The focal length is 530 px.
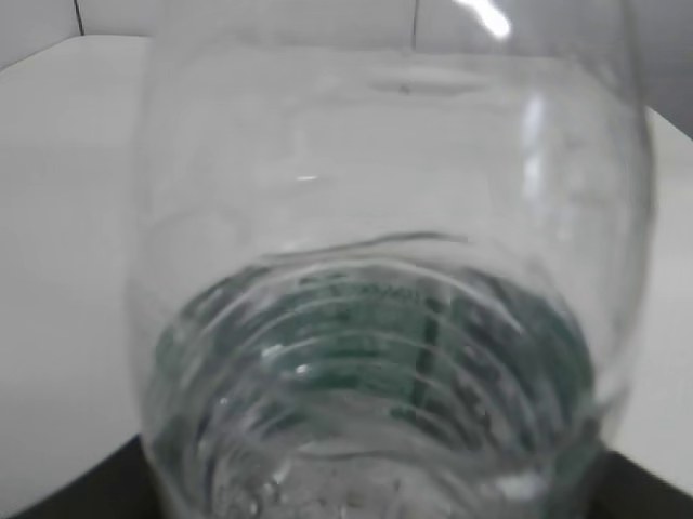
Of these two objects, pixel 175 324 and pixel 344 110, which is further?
pixel 344 110

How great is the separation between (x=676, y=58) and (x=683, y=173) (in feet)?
0.981

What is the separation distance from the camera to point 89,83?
46.9cm

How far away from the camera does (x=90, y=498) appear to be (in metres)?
0.070

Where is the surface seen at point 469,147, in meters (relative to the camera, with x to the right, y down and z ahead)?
(0.088, -0.068, 0.383)

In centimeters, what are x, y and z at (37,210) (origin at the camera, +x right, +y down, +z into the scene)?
(-16.9, -1.7, 29.5)

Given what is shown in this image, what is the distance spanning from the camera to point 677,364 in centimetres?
21.6

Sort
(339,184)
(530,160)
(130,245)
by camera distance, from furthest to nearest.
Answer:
(530,160), (339,184), (130,245)

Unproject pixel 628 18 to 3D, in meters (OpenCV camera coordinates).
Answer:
(0.297, -0.235, 0.566)

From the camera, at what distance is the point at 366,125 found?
40.0cm

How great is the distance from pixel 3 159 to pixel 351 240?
0.236m

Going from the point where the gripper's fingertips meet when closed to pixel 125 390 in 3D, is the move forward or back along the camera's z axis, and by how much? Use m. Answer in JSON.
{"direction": "forward", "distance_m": 0.075}

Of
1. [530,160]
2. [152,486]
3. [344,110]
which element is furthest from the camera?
[344,110]

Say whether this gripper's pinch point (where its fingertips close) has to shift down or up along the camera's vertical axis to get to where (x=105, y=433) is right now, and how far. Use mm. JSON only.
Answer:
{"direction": "down", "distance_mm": 29}

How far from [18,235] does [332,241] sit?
0.160 m

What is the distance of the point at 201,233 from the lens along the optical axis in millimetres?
283

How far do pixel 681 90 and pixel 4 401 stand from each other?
2.238ft

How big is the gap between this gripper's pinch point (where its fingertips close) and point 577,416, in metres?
0.112

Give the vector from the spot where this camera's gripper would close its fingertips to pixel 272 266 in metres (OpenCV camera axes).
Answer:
(-0.039, -0.023, 0.138)

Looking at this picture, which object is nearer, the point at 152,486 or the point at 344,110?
the point at 152,486

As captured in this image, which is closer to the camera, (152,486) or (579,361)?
(152,486)

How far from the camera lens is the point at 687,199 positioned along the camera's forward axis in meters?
0.332

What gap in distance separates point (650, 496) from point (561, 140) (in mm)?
368

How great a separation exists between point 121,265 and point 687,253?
28.7 cm

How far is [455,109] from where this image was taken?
43.3 cm

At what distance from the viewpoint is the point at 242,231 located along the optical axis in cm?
28.5

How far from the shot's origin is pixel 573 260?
27.8cm
